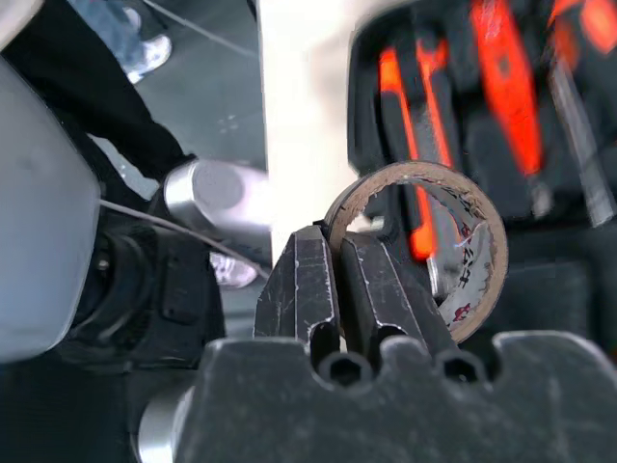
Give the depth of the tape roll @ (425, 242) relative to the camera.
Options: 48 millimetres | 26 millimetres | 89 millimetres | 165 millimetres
165 millimetres
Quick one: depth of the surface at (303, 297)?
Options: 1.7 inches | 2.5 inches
2.5 inches
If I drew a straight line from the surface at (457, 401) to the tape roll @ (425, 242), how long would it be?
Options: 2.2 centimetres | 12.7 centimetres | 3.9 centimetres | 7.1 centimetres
12.7 centimetres
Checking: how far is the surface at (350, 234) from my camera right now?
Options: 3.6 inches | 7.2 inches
3.6 inches
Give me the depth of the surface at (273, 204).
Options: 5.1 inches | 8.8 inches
8.8 inches
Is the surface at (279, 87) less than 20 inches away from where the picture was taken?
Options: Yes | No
Yes
